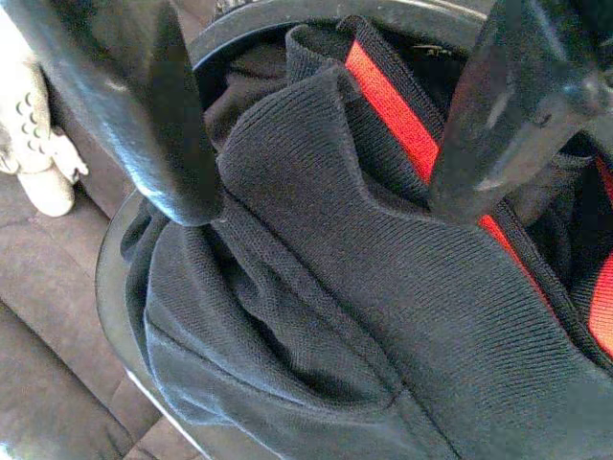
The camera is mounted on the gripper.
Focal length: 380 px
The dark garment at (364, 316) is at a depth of 11 cm.
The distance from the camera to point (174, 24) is 6 cm.
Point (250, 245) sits 11 cm from the camera.
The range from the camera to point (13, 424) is 71 cm.
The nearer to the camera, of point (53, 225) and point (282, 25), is point (282, 25).
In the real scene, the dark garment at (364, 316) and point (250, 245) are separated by 4 cm, point to point.
